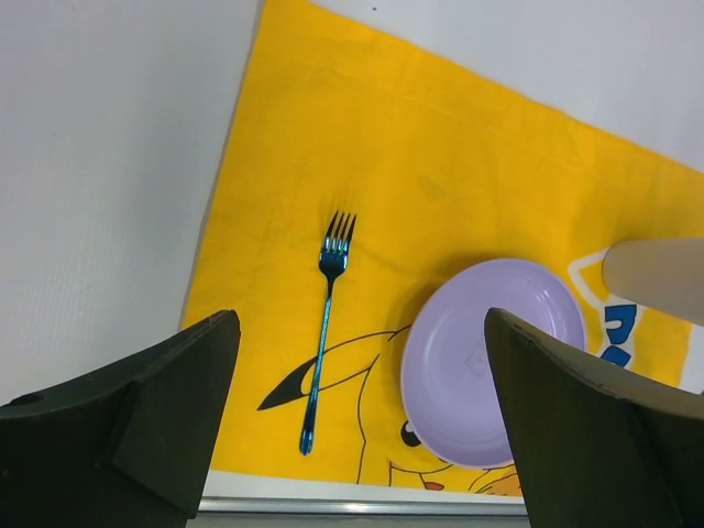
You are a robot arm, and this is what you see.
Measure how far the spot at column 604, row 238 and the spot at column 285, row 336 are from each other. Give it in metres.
0.34 m
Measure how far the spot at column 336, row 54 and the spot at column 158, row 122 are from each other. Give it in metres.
0.15 m
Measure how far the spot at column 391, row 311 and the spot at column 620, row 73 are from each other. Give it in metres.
0.33 m
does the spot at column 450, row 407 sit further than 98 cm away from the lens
no
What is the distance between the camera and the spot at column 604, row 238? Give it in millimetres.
441 mm
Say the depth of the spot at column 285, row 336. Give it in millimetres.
357 mm
